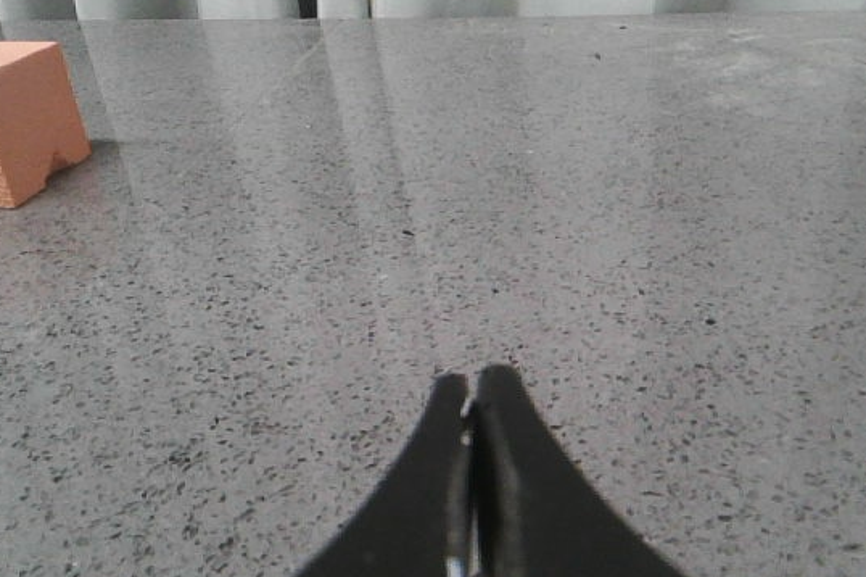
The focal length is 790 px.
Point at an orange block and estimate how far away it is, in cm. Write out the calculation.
Location: (21, 120)
Opposite edges: (26, 42), (26, 199)
Size in the image = 199 - 42 = 157 px
Real size: about 7.4 cm
Distance = focal length * real size / size in the image = 790 * 7.4 / 157 = 37.2 cm
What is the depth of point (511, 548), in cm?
7.1
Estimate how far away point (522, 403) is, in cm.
10.1
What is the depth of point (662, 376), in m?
0.242
